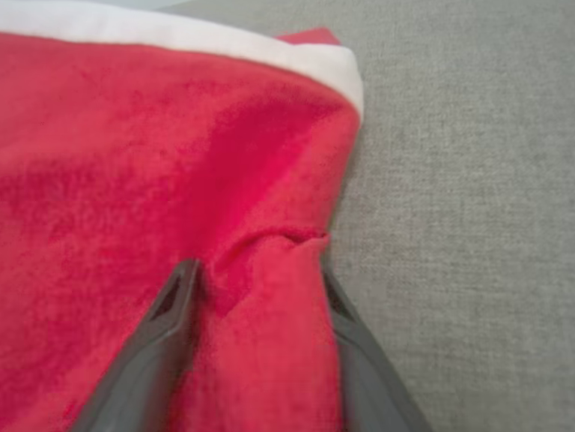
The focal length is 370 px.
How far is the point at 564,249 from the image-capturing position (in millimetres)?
85

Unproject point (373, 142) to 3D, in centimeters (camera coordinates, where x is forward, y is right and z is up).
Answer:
(11.7, 2.7, 2.3)

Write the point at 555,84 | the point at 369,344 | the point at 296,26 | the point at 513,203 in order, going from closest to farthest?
the point at 369,344 → the point at 513,203 → the point at 555,84 → the point at 296,26

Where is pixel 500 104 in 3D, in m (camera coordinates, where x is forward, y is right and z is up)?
(0.116, 0.064, 0.033)

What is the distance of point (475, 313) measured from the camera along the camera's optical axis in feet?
0.267

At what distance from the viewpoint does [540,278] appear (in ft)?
0.271

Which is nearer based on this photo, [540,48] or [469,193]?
[469,193]

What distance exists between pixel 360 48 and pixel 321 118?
0.063 m

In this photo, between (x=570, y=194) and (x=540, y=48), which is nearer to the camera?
(x=570, y=194)

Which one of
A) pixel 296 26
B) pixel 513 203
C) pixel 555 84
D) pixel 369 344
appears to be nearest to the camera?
pixel 369 344

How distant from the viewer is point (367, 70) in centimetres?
14.2

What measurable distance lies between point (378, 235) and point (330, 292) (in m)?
0.022

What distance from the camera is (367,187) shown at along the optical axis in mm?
107

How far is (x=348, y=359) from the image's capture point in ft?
0.234

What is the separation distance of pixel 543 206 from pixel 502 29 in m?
0.083

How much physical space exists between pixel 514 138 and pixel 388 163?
3.4 cm

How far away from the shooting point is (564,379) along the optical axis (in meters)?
0.071

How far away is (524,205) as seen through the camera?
9.3 centimetres

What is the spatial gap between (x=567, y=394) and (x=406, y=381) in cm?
2.9

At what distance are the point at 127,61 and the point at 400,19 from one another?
0.384 feet

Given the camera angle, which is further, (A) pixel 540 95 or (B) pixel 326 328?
(A) pixel 540 95

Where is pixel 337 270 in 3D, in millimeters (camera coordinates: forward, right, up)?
(95, 13, -14)

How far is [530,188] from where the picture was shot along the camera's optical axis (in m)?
0.096
